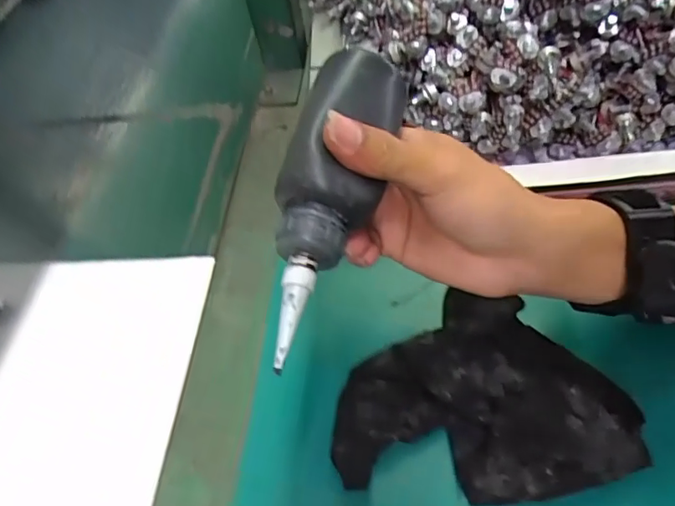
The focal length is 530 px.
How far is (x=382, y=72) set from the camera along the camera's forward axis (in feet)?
0.81

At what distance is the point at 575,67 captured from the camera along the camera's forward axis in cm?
38.4

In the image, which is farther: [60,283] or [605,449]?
[60,283]

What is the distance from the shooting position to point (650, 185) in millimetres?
372

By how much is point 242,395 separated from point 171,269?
12.6cm

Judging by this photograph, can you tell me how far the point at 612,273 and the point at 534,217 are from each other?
57 mm

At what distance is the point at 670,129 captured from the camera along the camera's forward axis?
399mm

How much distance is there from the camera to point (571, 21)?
1.213 ft

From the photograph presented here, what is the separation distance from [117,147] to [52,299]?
206 millimetres

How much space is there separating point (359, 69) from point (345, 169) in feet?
0.16

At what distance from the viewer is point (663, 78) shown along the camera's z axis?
14.90 inches

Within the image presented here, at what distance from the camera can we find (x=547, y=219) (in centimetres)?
24.9

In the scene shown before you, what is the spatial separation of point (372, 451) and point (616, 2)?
13.04 inches

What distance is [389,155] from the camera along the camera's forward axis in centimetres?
23.0

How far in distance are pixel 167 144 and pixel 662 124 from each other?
0.44m

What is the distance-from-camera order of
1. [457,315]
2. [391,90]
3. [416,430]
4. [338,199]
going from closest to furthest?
[338,199]
[391,90]
[416,430]
[457,315]

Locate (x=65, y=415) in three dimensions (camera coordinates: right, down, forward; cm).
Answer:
(-19.0, 11.4, 37.1)

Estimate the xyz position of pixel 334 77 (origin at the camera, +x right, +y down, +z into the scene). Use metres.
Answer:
(-0.002, -0.081, 0.247)

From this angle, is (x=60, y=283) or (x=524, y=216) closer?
(x=524, y=216)

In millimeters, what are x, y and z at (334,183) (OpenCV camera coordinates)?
(-1, -29, 223)

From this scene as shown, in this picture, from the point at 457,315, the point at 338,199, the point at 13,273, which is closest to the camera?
the point at 338,199

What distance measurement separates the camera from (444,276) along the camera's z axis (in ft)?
0.91

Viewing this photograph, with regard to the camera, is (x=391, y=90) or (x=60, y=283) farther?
(x=60, y=283)
